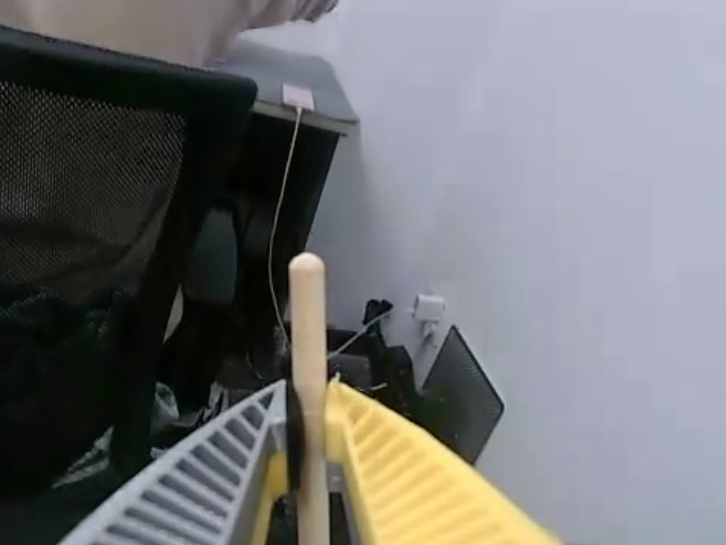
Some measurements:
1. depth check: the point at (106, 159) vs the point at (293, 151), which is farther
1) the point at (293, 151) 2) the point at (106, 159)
1
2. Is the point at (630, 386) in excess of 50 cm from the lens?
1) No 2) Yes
2
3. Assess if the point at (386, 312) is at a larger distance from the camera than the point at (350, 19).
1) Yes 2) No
1
